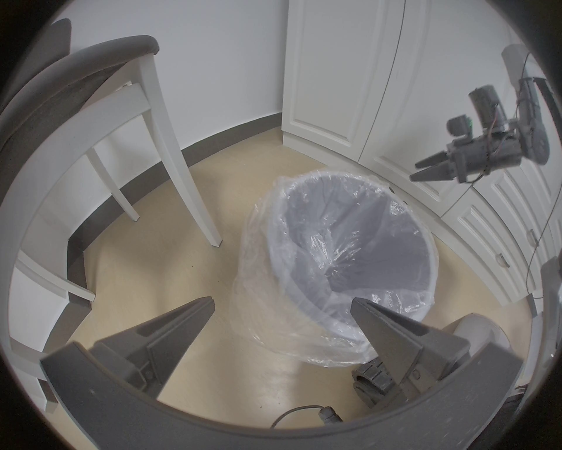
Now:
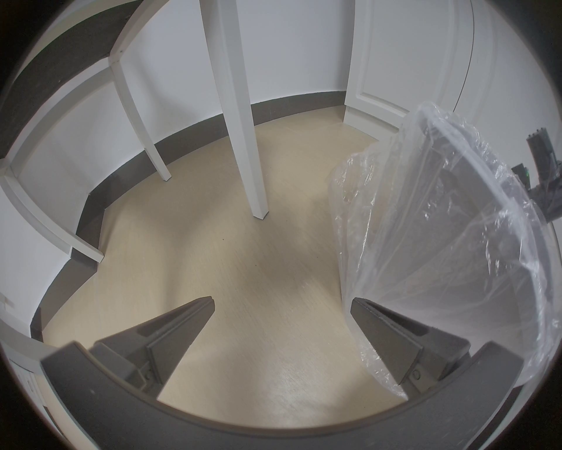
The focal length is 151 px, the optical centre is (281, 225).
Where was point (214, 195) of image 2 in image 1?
[179, 231]
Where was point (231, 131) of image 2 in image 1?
[185, 199]
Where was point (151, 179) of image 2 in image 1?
[120, 219]
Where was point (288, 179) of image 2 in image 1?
[235, 210]
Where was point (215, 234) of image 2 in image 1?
[185, 263]
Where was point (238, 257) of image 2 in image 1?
[205, 278]
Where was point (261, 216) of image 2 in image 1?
[216, 244]
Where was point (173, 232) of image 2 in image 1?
[152, 266]
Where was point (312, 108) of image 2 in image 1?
[256, 133]
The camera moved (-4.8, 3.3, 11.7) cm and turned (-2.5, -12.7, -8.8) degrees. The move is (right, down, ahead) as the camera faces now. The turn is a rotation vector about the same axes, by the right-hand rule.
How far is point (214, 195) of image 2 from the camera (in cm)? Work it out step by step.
In image 1: (179, 231)
Lens distortion: too large to triangulate
Depth by eye ~ 35.5 cm
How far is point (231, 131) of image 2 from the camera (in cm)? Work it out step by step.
In image 1: (185, 199)
Lens distortion: too large to triangulate
Depth by eye ~ 16.2 cm
